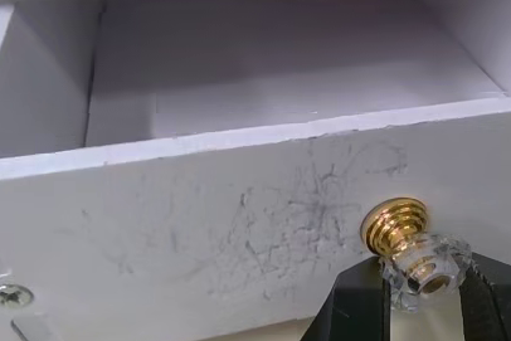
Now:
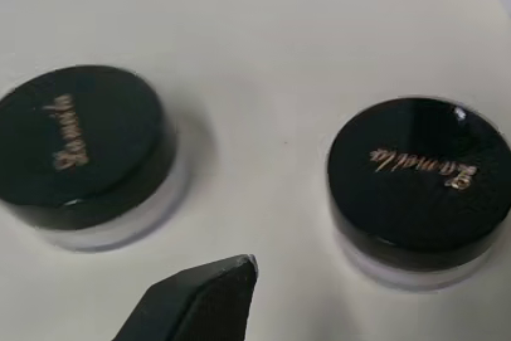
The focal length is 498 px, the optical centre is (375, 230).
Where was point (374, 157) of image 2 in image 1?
out of view
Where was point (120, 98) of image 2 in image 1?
out of view
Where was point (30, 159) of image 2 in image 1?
out of view
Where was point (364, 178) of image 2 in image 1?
out of view
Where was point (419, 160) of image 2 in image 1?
out of view
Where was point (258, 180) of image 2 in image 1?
out of view
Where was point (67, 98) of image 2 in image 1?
out of view
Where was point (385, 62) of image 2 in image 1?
out of view
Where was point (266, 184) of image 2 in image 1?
out of view
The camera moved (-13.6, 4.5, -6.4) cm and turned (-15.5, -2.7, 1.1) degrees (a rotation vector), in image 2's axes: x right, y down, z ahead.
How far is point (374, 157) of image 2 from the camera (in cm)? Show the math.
Match in image 1: out of view, so can't triangulate
Estimated depth ~ 13.3 cm
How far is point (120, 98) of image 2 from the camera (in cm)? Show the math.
Match in image 1: out of view, so can't triangulate
Estimated depth ~ 14.3 cm
